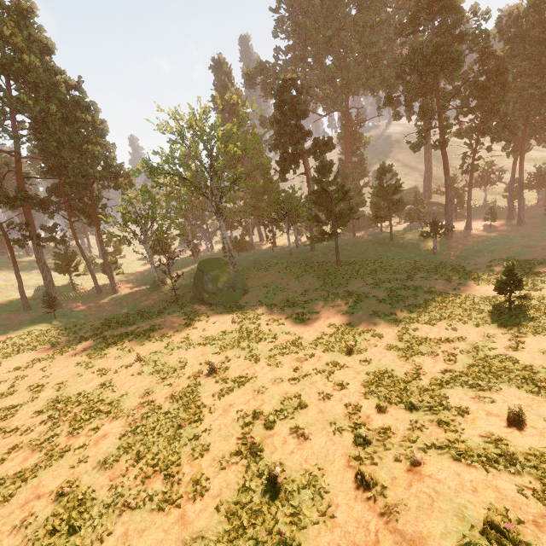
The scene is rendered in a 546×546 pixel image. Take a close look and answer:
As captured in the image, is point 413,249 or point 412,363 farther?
point 413,249

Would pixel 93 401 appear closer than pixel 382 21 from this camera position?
Yes

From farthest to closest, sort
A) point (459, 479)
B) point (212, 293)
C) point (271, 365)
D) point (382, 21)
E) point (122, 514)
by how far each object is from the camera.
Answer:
point (382, 21), point (212, 293), point (271, 365), point (122, 514), point (459, 479)

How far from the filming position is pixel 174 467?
10906 mm

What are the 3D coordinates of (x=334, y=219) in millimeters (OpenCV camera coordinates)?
(8114, -6995, 35812)

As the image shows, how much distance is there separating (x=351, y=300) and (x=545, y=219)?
3931cm

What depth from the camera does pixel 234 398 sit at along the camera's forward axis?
1455 centimetres

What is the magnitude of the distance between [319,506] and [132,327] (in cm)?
2450

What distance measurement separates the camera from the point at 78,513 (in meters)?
9.53

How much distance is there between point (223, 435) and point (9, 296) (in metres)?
48.3

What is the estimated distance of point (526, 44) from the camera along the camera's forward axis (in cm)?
3512

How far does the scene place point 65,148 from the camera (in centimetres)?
3550

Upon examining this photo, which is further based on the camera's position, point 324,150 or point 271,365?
point 324,150

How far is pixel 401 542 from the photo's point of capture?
6.81 metres

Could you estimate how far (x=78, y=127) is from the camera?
3522 cm

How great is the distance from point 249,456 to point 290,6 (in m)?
68.7

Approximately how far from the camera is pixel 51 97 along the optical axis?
114 feet

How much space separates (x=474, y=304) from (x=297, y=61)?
50806 mm

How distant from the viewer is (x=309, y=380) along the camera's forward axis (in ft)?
50.6

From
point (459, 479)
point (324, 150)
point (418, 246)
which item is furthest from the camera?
point (418, 246)

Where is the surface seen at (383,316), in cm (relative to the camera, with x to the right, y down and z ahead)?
(904, 352, 2233)

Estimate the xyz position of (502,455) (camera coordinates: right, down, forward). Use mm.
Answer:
(7073, 5624, 8430)

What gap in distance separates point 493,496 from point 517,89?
2021 inches
